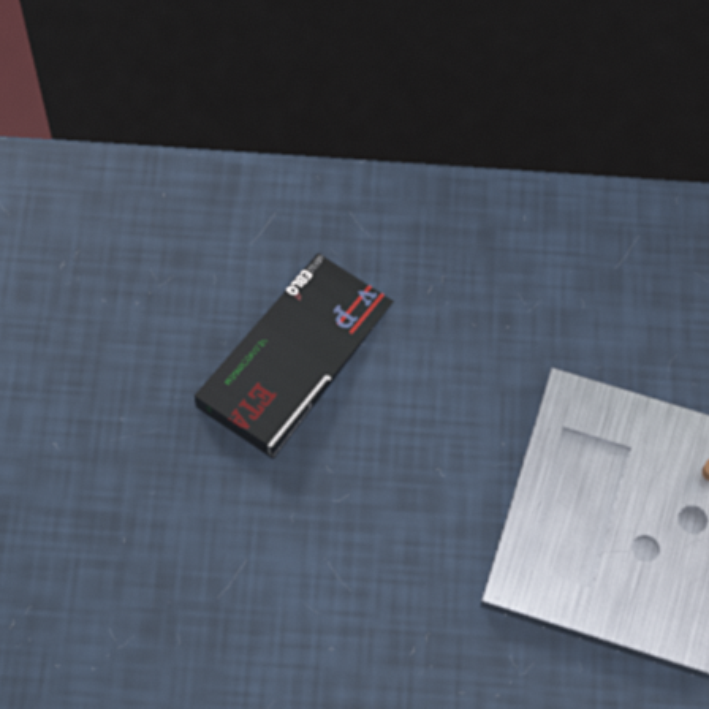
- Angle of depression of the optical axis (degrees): 66
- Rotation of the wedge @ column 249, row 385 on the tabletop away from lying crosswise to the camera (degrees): 55
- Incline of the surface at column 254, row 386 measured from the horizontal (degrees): 8
